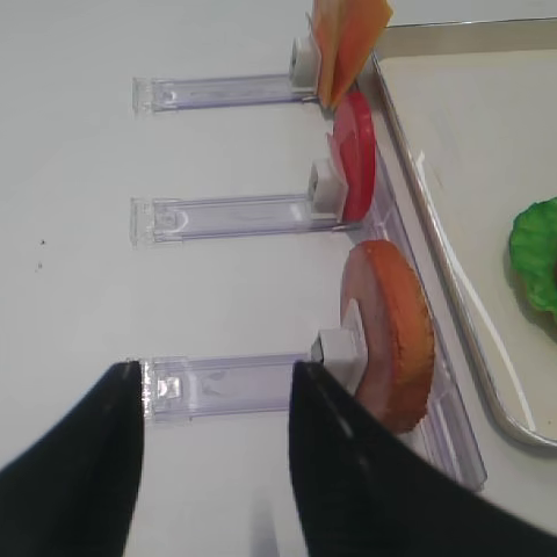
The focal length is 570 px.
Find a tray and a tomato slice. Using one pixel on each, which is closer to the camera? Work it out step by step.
Tray: at (480, 98), depth ≈ 46.0 cm
Tomato slice: at (352, 139), depth ≈ 34.7 cm
Depths: 34.7 < 46.0
Closer: tomato slice
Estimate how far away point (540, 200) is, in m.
0.399
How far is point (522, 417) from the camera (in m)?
0.312
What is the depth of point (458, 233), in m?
0.386
